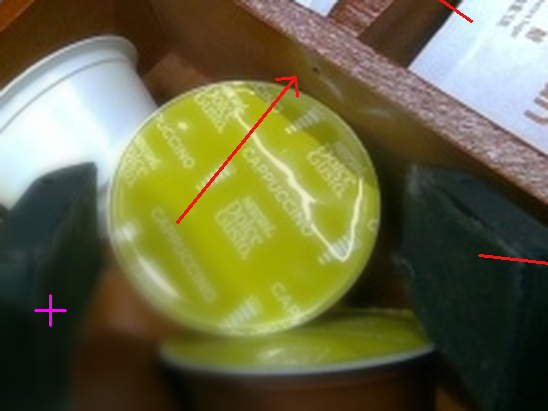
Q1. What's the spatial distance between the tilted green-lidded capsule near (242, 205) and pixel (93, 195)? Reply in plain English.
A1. The vector from the tilted green-lidded capsule near (242, 205) to pixel (93, 195) has a length of 0.033m.

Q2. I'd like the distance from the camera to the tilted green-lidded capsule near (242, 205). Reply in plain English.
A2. The depth of the tilted green-lidded capsule near (242, 205) is 0.112m.

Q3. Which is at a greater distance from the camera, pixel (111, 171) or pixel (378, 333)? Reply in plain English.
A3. Comparing pixel (111, 171) with pixel (378, 333), the object at greater depth is pixel (111, 171).

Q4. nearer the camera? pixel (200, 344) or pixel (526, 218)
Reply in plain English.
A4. Between pixel (526, 218) and pixel (200, 344), the nearer to the camera turns out to be pixel (526, 218).

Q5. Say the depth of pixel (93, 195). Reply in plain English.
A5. Relative to the camera, pixel (93, 195) sits at a depth of 0.087m.

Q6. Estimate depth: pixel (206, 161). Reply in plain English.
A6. The camera is separated from pixel (206, 161) by 0.115m.

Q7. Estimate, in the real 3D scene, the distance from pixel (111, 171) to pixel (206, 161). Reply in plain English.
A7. In the real scene, pixel (111, 171) and pixel (206, 161) are separated by 0.021m, point to point.

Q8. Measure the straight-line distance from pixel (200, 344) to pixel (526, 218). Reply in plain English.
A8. The segment joining pixel (200, 344) and pixel (526, 218) has a length of 0.057m.

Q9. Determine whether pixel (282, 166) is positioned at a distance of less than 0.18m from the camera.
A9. Yep

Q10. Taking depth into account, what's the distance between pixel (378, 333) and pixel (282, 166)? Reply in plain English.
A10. The estimated distance from pixel (282, 166) to pixel (378, 333) is 0.041m.

